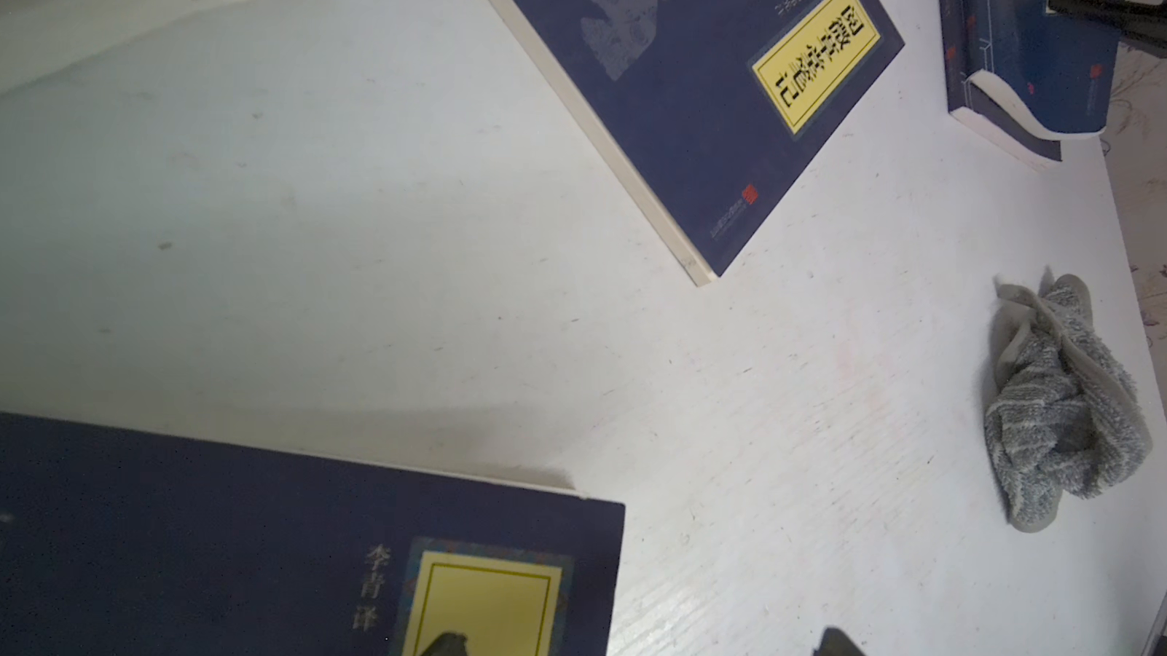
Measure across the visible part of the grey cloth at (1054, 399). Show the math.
True size ≈ 12.0 cm
Opposite edges: (1018, 286), (1086, 497)
Size in the image = √((1086 − 1018)² + (497 − 286)²) = 222 px
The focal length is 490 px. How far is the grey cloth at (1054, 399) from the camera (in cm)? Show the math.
Distance = focal length × true size ÷ size in the image = 490 × 12.0 ÷ 222 = 26.5 cm
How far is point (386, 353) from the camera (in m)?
0.129
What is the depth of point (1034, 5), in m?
0.334
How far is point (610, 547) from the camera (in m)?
0.118
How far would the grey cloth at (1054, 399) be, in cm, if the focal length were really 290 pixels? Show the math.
Distance = focal length × true size ÷ size in the image = 290 × 12.0 ÷ 222 = 15.7 cm
